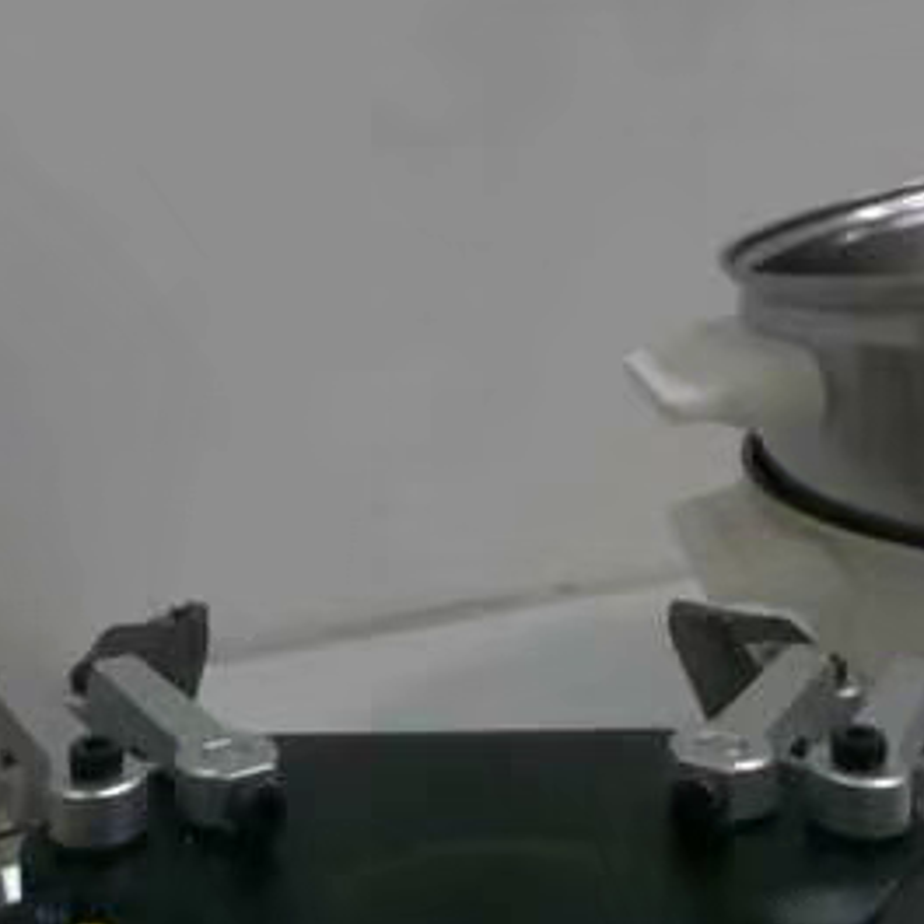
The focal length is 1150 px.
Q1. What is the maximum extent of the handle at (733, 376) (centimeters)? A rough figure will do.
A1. 6 centimeters

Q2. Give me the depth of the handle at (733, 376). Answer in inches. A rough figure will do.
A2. 13 inches

